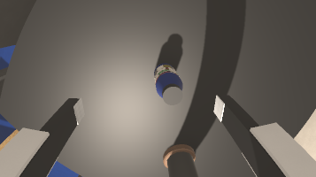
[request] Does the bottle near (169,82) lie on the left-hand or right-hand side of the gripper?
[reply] Right.
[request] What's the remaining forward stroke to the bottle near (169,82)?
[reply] 0.126 m.
